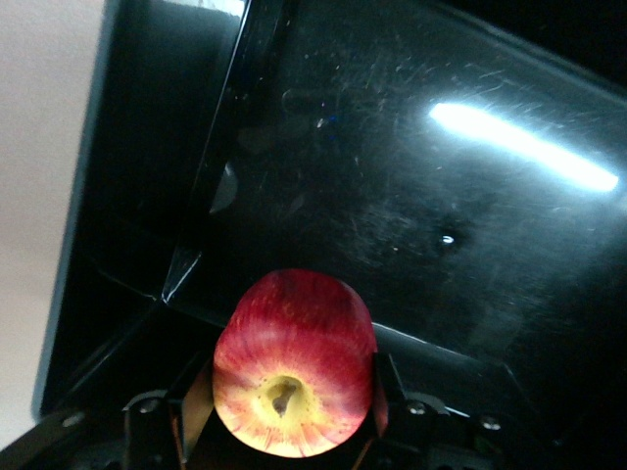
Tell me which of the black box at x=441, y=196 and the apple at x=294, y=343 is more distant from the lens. the black box
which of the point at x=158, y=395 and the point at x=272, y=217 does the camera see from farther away the point at x=272, y=217
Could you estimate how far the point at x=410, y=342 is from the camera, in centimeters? 24.7 cm
